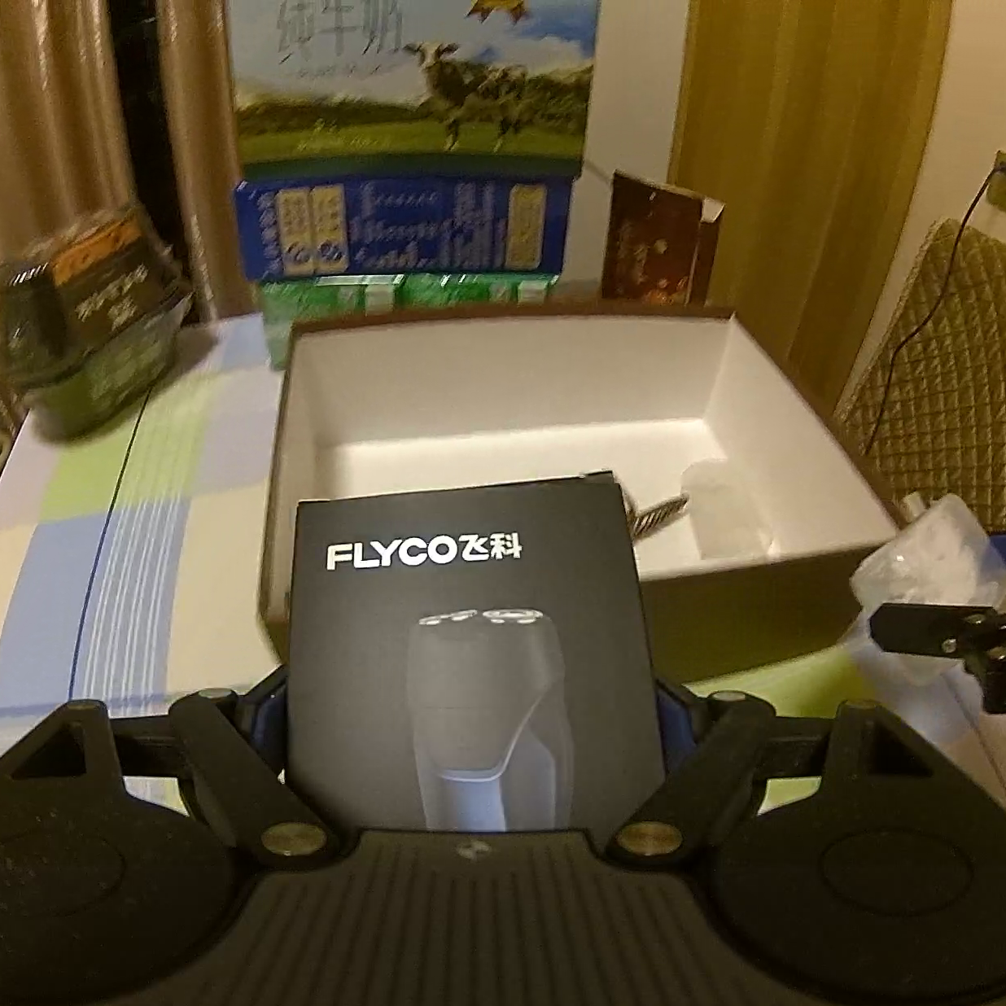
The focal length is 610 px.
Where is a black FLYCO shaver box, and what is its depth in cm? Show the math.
Pixel: (473, 667)
Opposite edges: (289, 688), (647, 653)
Span in pixels = √((647 - 289)² + (688 - 653)²) = 360 px
True span ≈ 7.4 cm
Depth = focal length · true span / span in pixels = 610 · 7.4 / 360 = 12.5 cm
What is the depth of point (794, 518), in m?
0.398
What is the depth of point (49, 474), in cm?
45.4
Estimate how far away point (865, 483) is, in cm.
31.6
